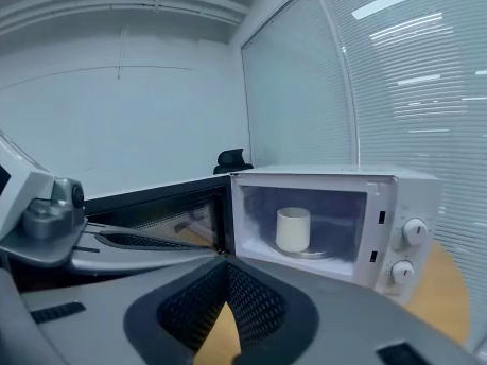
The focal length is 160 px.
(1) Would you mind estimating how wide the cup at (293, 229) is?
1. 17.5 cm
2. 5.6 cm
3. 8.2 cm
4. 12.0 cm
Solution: 3
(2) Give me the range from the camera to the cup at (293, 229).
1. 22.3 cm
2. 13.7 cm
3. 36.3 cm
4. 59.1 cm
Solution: 3
